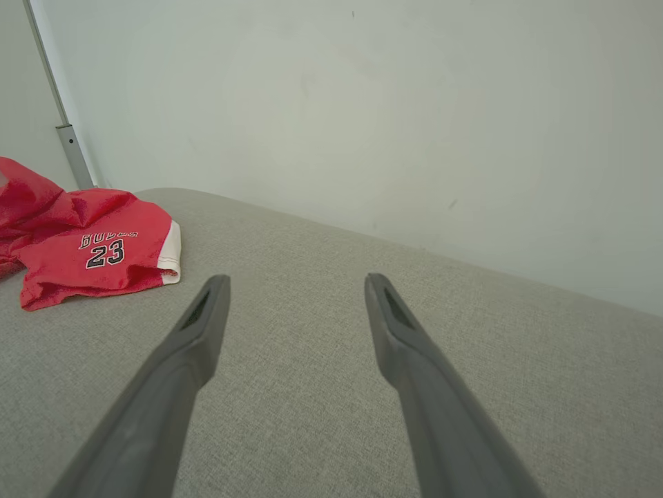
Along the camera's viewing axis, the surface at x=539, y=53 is 15.0 inches out.
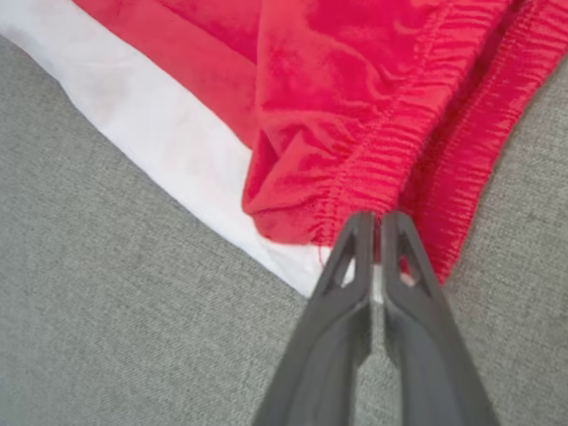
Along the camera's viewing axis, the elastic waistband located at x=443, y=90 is 4.5 inches out.
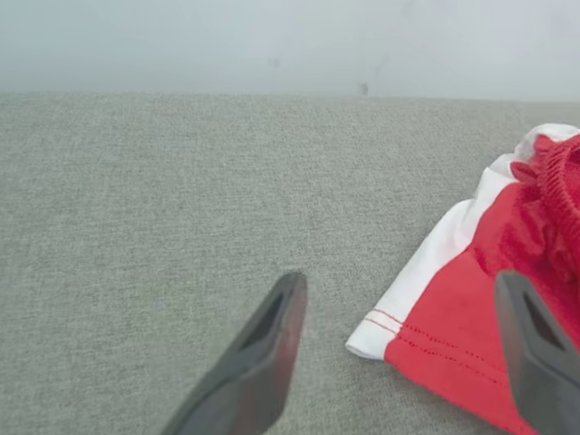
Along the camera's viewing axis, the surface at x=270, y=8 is 16.9 inches out.
